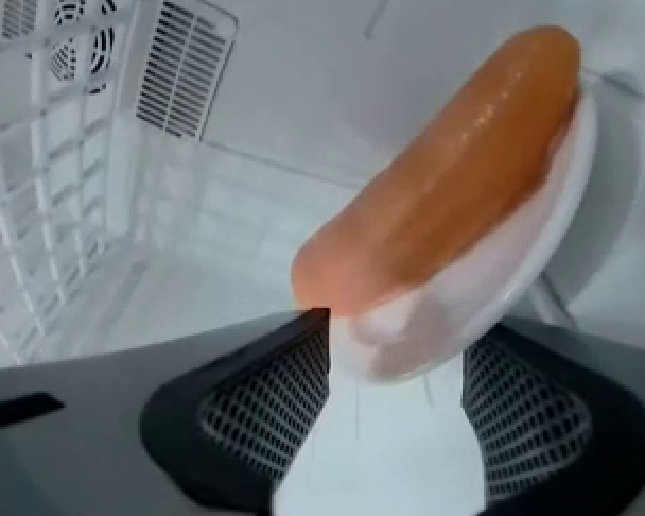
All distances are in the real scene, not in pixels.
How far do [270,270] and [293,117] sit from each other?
13.7 cm

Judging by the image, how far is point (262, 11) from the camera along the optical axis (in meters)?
0.139

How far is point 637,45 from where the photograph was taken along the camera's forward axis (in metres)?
0.093

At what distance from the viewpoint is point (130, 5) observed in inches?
5.37

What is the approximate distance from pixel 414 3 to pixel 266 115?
10.8 centimetres

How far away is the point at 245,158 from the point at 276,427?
0.163 m

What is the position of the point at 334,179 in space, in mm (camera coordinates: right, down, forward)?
(7, -50, 205)

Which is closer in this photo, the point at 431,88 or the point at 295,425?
the point at 295,425

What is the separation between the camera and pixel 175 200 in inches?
9.47

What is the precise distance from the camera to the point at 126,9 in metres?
0.136

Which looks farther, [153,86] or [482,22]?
[153,86]

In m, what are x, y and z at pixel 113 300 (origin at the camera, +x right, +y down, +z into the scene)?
(-0.166, 0.041, 0.251)

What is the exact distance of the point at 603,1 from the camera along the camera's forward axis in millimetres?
87

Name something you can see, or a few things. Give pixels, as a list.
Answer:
- small white plate (544,219)

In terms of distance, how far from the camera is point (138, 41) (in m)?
0.158

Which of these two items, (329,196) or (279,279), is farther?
(279,279)

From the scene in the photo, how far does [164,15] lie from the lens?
0.484ft

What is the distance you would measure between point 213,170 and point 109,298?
0.137 metres
